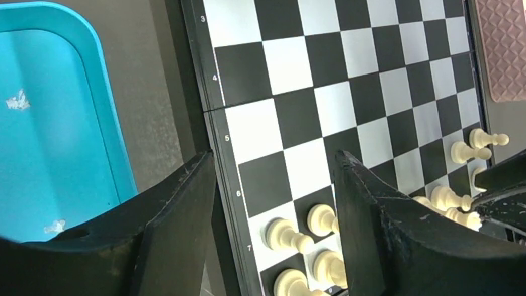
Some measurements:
From the end effector fingertips to the pink textured tray @ (519,78) it is 391 mm.
For the fingertips to be even with the board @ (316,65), the arm must advance 124 mm.
For the fingers to line up with the blue plastic tray @ (36,163), the hand should shift 120 mm left.
Depth-wise, along the approach, the blue plastic tray @ (36,163) lies in front of the fingers by 24 mm.
With respect to the gripper tips, the lateral displacement of the board is 30 mm right.
